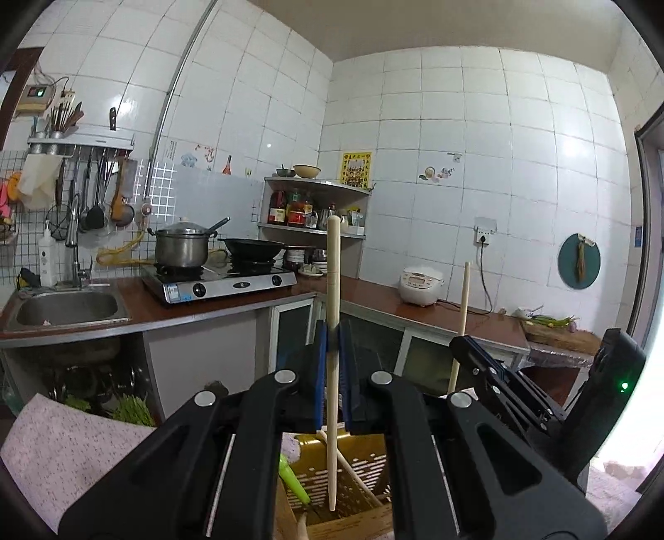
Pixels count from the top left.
[request] how far away is the spot at <351, 360> from the camera in this shot
[reply] 0.090m
[request] The spot at <299, 342> vs the spot at <172, 429>: is the first one nearer the camera? True or false?
[reply] False
[request] Need depth of the spot at <155, 371> from the camera.
[reply] 0.709m
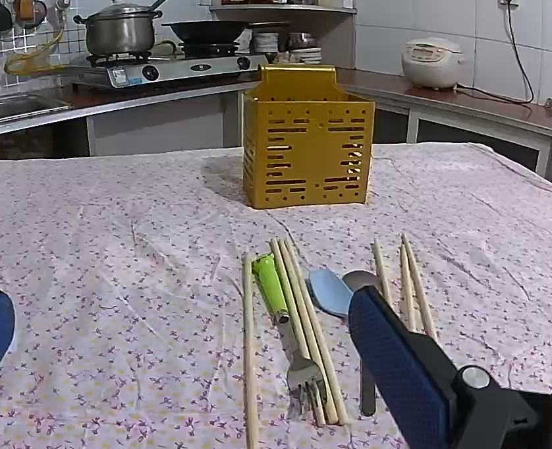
[request] how far away is the spot at <373, 390> from the camera in this shot
[reply] 0.251m
[request] The spot at <24, 163> vs the spot at <329, 118>: is the first one nearer the camera? True or false?
[reply] False
[request] Need depth of the spot at <138, 124> from the camera.
[reply] 1.186m
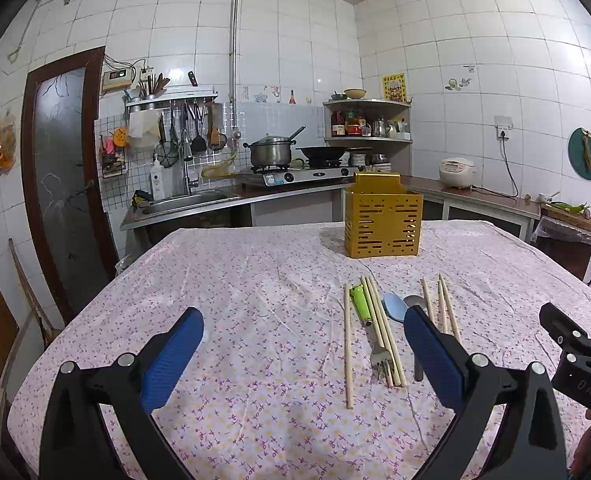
[request] how far away is the spot at <205, 164> from the camera in this shot
[reply] 1.435m
[request] The spot at <420, 239> vs the spot at <307, 393>: is the first one nearer the camera? True or false?
[reply] False
[request] Need depth of the spot at <294, 238> from the camera.
[reply] 0.577m
